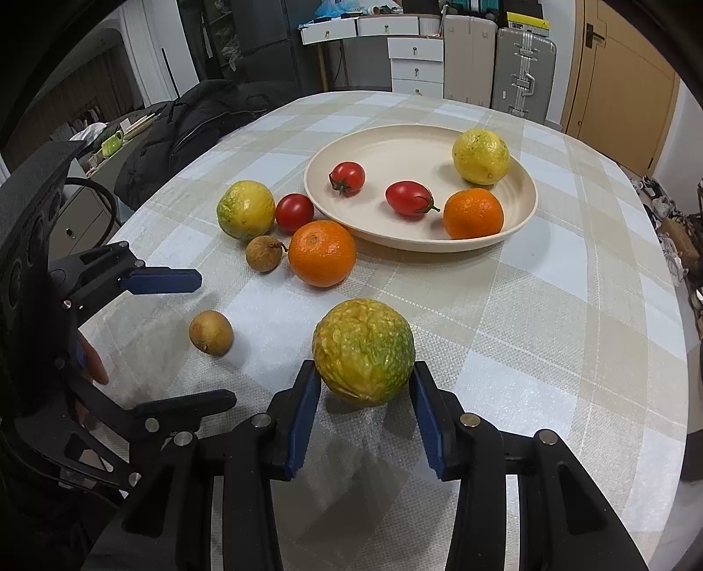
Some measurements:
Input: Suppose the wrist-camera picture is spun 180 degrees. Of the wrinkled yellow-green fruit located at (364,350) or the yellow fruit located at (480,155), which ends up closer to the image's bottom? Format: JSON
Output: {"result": "the yellow fruit"}
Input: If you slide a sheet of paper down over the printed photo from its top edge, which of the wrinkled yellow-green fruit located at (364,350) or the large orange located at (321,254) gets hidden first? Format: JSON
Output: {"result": "the large orange"}
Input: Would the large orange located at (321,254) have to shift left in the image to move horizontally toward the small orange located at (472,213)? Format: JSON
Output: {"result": "no"}
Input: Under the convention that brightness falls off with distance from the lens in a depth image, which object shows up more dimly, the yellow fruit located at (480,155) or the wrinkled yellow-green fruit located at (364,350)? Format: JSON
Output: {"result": "the yellow fruit"}
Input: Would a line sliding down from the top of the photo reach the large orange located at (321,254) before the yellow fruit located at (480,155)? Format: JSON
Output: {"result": "no"}
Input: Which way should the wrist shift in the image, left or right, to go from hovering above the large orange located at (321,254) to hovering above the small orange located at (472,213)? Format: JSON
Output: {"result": "right"}
